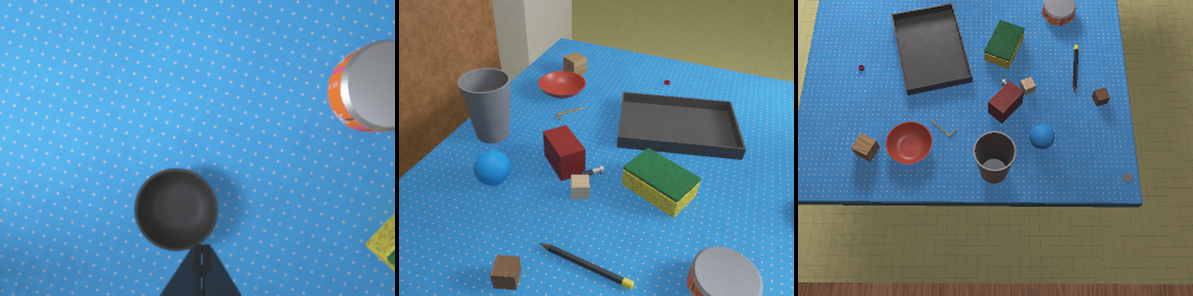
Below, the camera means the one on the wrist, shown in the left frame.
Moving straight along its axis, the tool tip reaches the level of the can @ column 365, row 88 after 10.0 centimetres.
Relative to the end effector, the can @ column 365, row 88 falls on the right.
